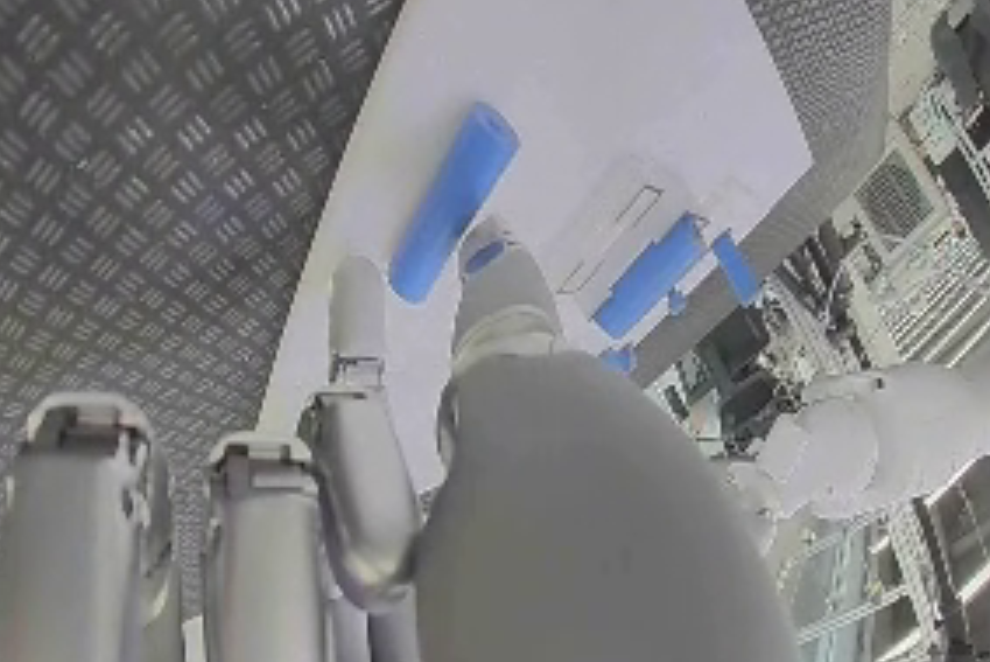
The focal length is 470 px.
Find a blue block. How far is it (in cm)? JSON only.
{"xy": [481, 145], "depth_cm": 10.4}
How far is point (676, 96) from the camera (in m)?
0.15
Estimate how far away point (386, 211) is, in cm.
12.4
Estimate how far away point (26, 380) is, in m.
0.10
